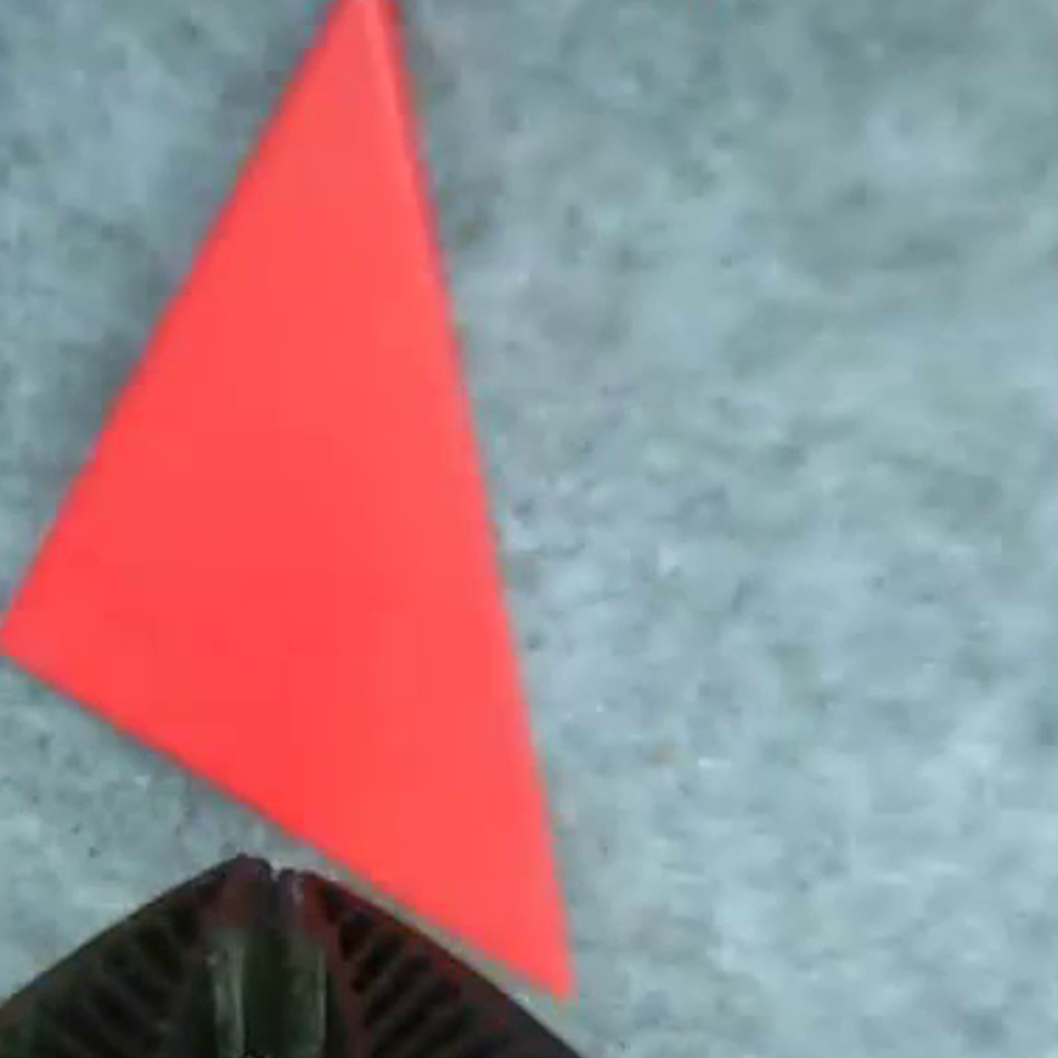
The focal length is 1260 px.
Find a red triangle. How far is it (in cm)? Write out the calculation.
Position in the image: (260, 586)
Opposite edges: (32, 566), (481, 482)
Span in pixels = √((481 - 32)² + (566 - 482)²) = 457 px
Real span ≈ 4.2 cm
Distance from the camera = focal length · real span / span in pixels = 1260 · 4.2 / 457 = 11.6 cm
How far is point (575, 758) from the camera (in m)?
0.13
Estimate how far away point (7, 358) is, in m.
0.12
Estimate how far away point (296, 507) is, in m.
0.11
